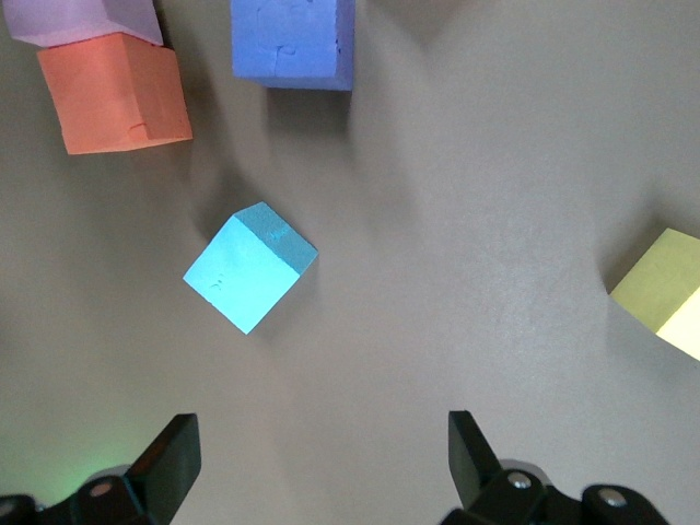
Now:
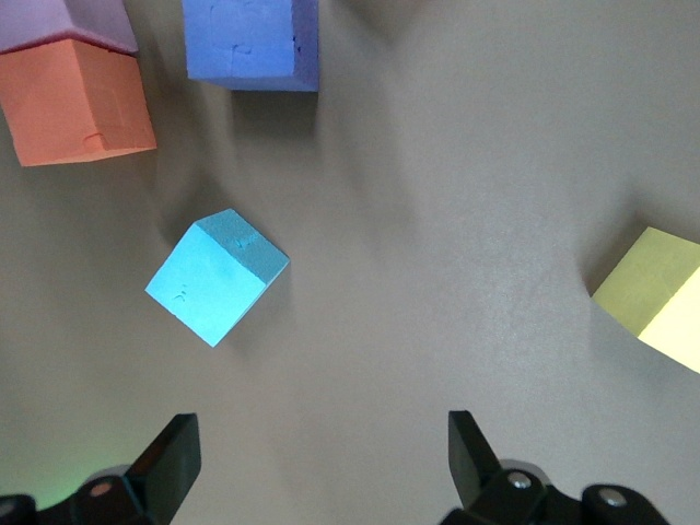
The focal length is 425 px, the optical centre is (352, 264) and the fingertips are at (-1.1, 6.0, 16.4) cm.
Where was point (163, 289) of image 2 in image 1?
[200, 277]
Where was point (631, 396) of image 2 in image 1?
[645, 391]
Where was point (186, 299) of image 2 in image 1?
[222, 287]
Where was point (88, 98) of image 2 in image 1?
[134, 91]
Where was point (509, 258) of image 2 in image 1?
[530, 255]
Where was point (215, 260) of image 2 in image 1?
[252, 251]
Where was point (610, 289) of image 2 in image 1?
[629, 287]
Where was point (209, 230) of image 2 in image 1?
[246, 221]
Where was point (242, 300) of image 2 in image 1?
[275, 289]
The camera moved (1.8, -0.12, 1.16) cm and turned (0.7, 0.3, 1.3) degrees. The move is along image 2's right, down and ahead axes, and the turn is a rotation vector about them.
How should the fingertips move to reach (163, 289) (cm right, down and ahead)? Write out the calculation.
Same point in image 1: (200, 277)
Lens distortion: small
With the camera's turn undone = (200, 277) rotated by (-0.7, -0.3, -1.3) degrees = (198, 286)
Shift in x = 198 − 163 = 35 px
Pixels from centre = 198 − 352 = -154 px
Depth = (focal length × move right − pixels from centre × move ahead) / shift = (425 × 1.8 − (-154) × 1.16) / 35 = (765 − (-178.64)) / 35 = 943.64 / 35 = 27.0 cm
Right of the camera = (x − centre x) × depth / focal length = (163 − 352) × 27.0 / 425 = -12.0 cm
Down from the camera = (y − centre y) × depth / focal length = (289 − 264) × 27.0 / 425 = 1.6 cm
Offset = (right, down, depth) − fingertips = (-12.0, 1.6, 27.0) − (-1.1, 6.0, 16.4) = (-10.9, -4.4, 10.6) cm
Between the fingers? no
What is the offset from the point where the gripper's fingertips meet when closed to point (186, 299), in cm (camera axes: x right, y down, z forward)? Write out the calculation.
Same point in image 1: (222, 287)
Lens distortion: small
With the camera's turn undone = (222, 287) rotated by (-0.7, -0.3, -1.3) degrees = (220, 295)
Shift in x = 220 − 186 = 34 px
Pixels from centre = 220 − 352 = -132 px
Depth = (focal length × move right − pixels from centre × move ahead) / shift = (425 × 1.8 − (-132) × 1.16) / 34 = (765 − (-153.12)) / 34 = 918.12 / 34 = 27.0 cm
Right of the camera = (x − centre x) × depth / focal length = (186 − 352) × 27.0 / 425 = -10.5 cm
Down from the camera = (y − centre y) × depth / focal length = (299 − 264) × 27.0 / 425 = 2.2 cm
Offset = (right, down, depth) − fingertips = (-10.5, 2.2, 27.0) − (-1.1, 6.0, 16.4) = (-9.4, -3.8, 10.6) cm
Between the fingers? no
